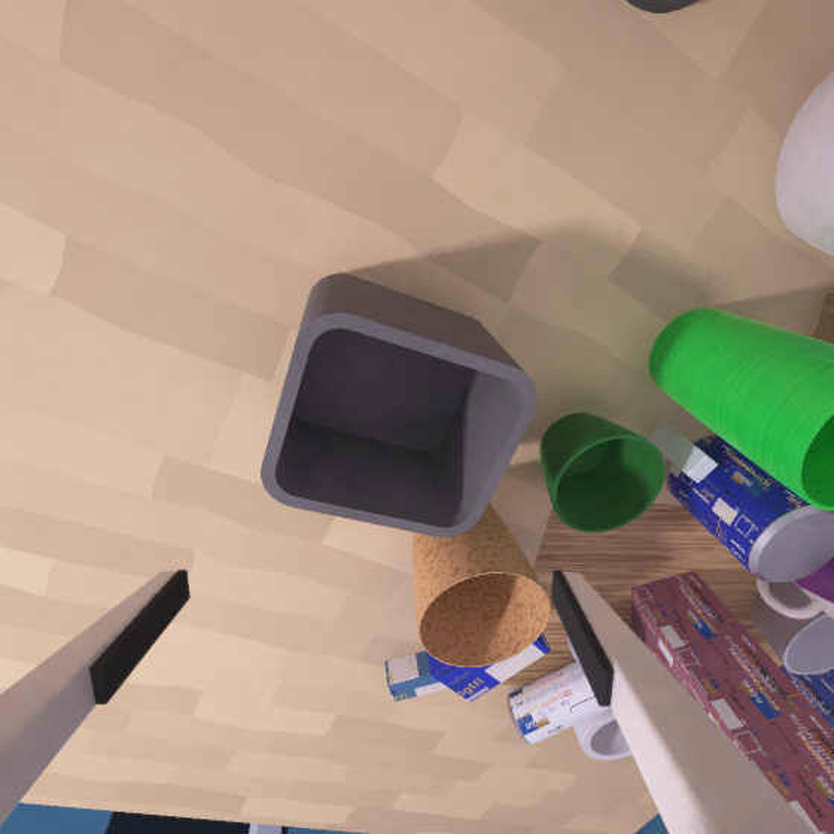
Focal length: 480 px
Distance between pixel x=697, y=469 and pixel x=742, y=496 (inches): 1.5
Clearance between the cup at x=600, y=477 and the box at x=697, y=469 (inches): 0.9
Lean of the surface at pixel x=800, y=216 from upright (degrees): 11
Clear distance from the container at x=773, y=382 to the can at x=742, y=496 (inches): 1.7
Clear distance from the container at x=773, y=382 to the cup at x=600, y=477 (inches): 1.4
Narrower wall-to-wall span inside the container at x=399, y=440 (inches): 4.1
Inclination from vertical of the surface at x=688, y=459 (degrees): 1
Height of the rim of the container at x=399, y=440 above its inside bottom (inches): 3.7
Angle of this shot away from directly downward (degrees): 28
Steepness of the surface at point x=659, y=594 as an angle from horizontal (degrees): 90
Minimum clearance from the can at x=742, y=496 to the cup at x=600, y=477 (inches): 2.2
